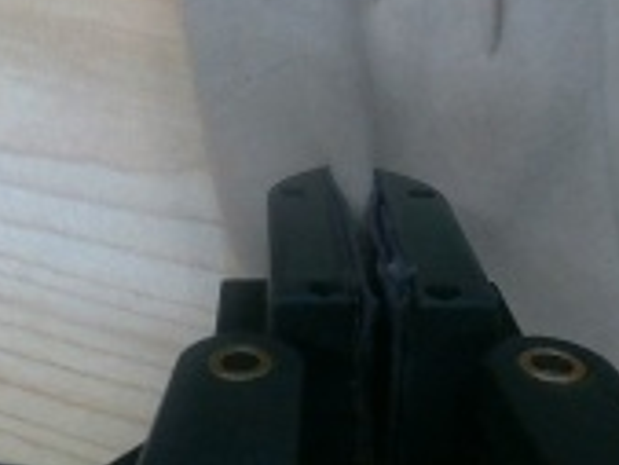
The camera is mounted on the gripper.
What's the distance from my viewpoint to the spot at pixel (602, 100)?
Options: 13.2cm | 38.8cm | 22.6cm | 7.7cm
13.2cm
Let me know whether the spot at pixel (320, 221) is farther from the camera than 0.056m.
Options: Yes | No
Yes
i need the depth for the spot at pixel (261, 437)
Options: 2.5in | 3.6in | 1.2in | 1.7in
2.5in
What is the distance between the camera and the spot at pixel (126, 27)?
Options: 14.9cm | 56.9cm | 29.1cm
14.9cm
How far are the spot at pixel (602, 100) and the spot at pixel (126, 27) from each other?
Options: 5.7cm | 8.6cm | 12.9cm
8.6cm
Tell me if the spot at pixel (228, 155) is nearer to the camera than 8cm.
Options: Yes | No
No
